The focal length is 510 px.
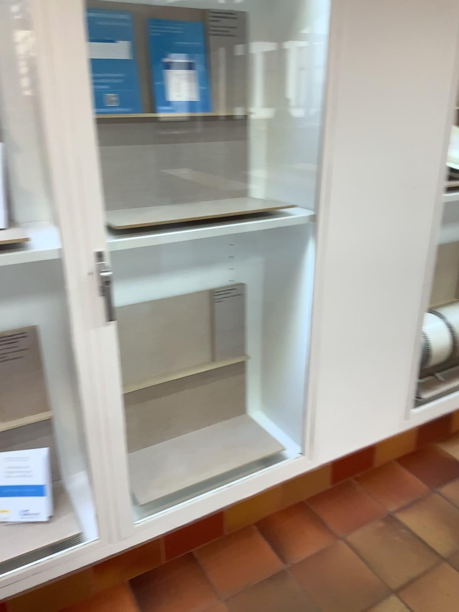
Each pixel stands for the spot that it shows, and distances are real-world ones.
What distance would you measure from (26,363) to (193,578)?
2.99 feet

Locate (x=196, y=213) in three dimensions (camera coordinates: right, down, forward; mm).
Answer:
(-103, -274, 1611)

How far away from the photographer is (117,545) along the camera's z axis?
167 centimetres

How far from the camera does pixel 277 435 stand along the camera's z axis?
6.79 feet

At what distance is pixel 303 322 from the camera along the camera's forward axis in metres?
1.86

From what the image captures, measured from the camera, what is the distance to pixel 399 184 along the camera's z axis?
1801mm

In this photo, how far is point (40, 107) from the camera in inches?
46.1

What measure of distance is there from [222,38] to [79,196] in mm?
736

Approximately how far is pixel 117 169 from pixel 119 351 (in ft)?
2.13

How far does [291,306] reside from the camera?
6.64 feet

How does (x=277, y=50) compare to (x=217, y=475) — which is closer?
(x=277, y=50)

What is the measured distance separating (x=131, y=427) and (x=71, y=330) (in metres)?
0.64

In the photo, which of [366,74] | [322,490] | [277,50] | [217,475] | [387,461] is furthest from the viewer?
[387,461]

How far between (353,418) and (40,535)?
1.26 m

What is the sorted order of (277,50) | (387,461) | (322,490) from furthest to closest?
(387,461), (322,490), (277,50)

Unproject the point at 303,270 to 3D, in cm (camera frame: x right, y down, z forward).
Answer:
(27, -10, 182)

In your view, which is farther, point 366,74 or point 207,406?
point 207,406

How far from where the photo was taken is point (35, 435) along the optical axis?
1.77 meters

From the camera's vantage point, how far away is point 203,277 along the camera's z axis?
6.46ft

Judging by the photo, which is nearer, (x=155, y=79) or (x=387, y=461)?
(x=155, y=79)

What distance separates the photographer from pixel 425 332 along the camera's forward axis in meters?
2.25

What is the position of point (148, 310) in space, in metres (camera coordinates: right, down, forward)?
(-0.30, 0.04, 1.88)

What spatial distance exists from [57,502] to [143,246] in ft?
3.05
